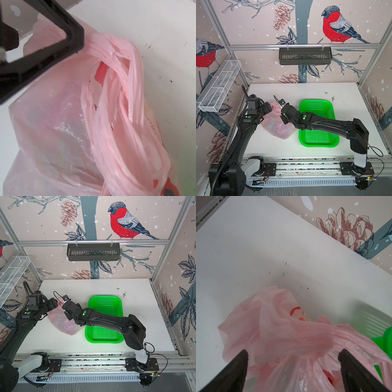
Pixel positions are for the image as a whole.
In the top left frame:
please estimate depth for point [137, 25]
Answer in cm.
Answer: 42.8 cm
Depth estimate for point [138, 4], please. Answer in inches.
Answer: 18.4 in
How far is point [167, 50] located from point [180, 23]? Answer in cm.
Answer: 9.8 cm
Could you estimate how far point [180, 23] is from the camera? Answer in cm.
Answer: 41.1 cm
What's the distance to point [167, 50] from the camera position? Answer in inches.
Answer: 14.8 in
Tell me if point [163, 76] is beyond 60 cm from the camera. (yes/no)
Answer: No
